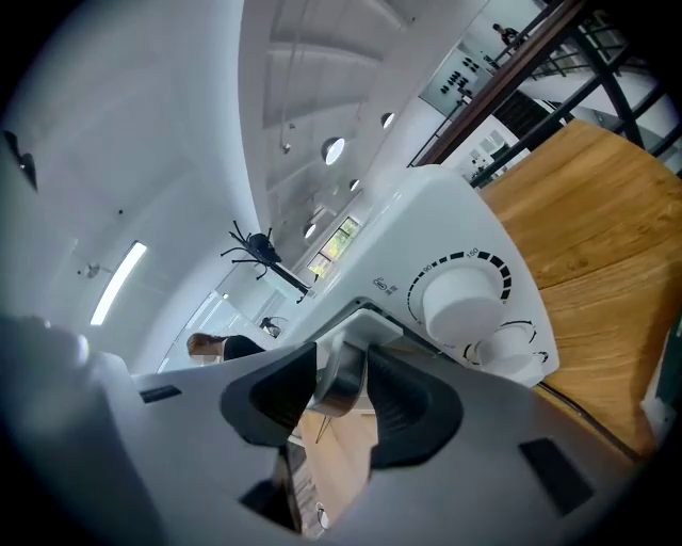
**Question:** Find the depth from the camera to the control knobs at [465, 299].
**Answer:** I'd say 0.050 m.

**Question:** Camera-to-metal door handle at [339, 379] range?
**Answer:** 0.075 m from the camera.

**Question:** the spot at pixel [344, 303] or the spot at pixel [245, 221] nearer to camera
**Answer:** Going with the spot at pixel [344, 303].

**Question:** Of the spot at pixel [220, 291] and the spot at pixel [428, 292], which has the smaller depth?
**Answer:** It looks like the spot at pixel [428, 292] is nearer.

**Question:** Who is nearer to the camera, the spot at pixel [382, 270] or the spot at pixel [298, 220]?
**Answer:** The spot at pixel [382, 270] is the nearer one.

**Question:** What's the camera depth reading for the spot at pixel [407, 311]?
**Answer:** The camera is 0.077 m from the spot at pixel [407, 311].

